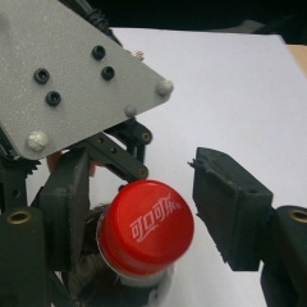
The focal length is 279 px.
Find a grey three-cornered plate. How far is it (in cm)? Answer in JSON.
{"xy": [45, 71], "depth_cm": 6.8}
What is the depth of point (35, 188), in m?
0.302
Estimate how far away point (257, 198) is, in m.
0.088
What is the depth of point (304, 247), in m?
0.070
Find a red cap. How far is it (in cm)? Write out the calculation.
Pixel: (147, 227)
Endpoints: (114, 199), (176, 261)
Size in pixels = √((176 - 114)² + (261 - 199)²) = 88 px
Real size ≈ 2.5 cm
Distance from the camera = focal length · real size / size in pixels = 279 · 2.5 / 88 = 7.9 cm
